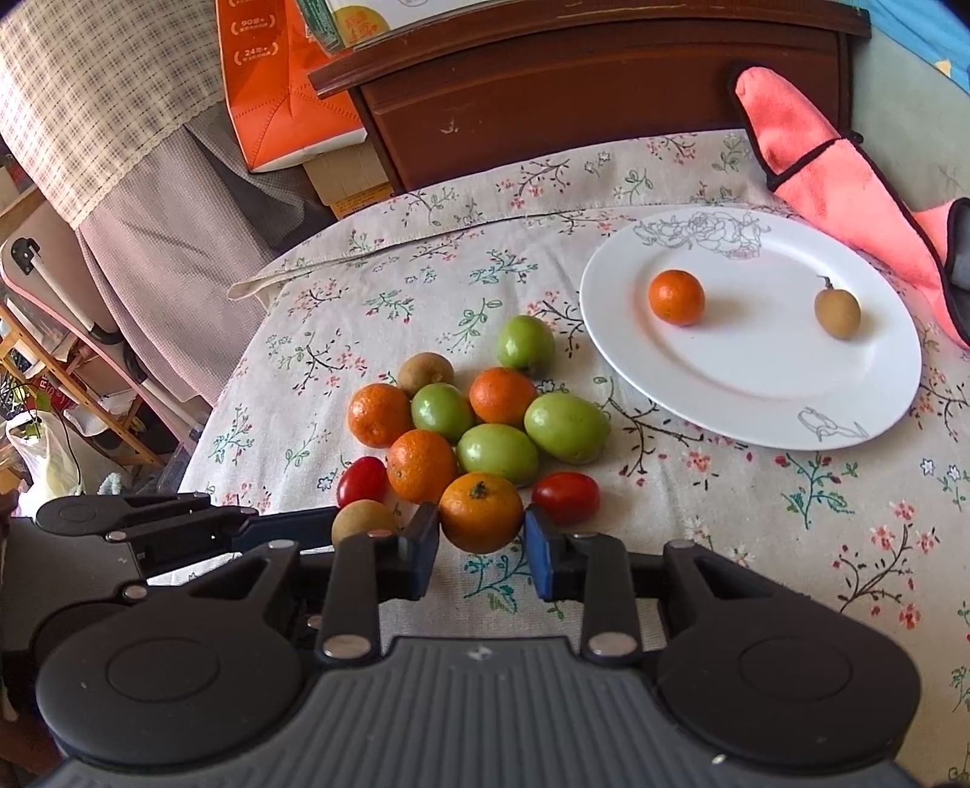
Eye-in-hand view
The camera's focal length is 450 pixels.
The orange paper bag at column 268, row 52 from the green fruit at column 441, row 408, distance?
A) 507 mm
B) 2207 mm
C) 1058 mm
A
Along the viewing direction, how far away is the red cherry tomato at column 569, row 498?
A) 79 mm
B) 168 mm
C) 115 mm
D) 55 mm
B
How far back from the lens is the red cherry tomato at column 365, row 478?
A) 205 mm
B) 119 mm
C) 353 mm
A
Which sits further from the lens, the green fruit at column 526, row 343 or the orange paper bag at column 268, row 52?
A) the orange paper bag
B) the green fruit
A
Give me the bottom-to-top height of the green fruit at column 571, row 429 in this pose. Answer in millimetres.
24 mm
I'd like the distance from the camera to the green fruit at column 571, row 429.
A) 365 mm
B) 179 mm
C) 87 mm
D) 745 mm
B
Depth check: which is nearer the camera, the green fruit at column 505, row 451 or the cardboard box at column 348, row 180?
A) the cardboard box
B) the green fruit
B
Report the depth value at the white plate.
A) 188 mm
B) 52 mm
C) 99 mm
A
